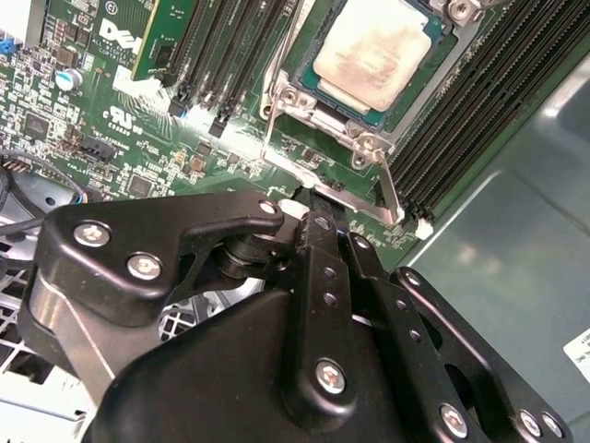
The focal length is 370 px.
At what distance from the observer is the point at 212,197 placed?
0.104m

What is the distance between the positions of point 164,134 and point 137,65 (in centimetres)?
5.2

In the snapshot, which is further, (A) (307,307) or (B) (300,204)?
(B) (300,204)

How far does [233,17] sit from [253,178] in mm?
80

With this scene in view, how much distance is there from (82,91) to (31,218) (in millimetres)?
85

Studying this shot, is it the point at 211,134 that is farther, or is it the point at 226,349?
the point at 211,134

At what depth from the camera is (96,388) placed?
0.062 m

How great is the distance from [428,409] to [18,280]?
244 millimetres

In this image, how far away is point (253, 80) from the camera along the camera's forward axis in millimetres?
176

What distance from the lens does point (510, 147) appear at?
7.60 inches

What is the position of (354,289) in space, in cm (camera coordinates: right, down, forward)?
(1.8, 2.0, 10.7)

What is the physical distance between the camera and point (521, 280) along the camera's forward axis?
6.13 inches

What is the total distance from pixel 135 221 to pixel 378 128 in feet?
0.457

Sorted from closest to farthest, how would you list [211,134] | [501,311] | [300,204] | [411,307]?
[411,307] < [300,204] < [501,311] < [211,134]

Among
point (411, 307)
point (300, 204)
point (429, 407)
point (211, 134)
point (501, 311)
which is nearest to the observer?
point (429, 407)

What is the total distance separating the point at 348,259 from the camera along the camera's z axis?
4.64 inches

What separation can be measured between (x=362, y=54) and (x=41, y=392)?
0.226 metres

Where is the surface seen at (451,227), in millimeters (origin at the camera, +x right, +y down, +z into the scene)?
(91, 4, 211)

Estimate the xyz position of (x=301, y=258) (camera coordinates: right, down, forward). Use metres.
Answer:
(0.002, 0.010, 0.098)

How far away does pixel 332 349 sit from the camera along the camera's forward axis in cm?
6.9

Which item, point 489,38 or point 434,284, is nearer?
point 489,38

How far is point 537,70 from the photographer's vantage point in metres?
0.174

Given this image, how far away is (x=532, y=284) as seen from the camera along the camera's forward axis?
0.150 m
